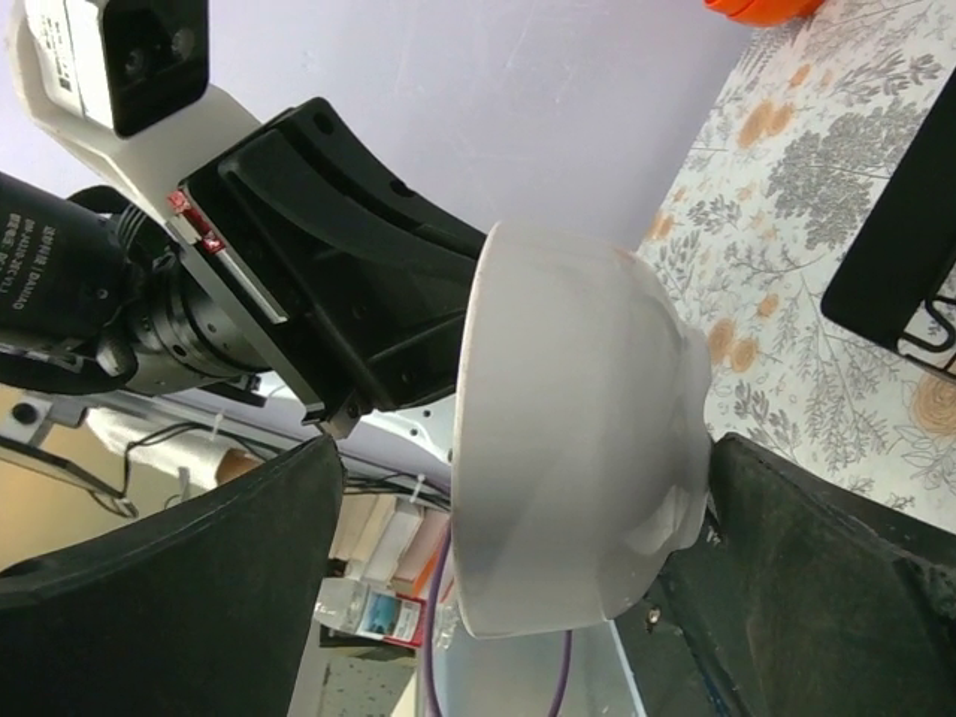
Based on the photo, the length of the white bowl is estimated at 85 millimeters.
